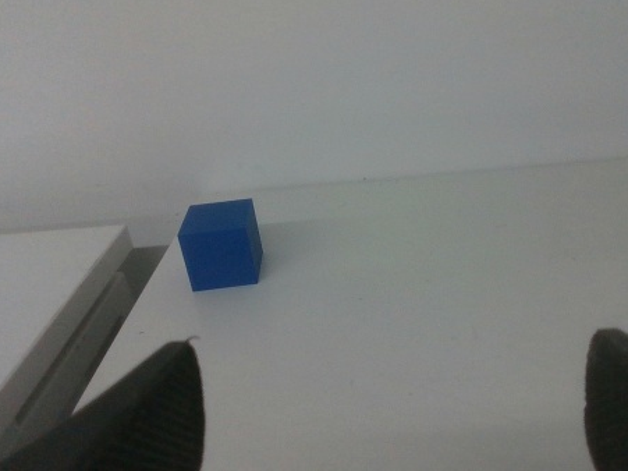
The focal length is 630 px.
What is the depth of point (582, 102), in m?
0.606
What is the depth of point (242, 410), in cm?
37.0
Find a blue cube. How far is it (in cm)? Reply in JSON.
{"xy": [220, 240], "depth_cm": 46.6}
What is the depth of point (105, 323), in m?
0.517
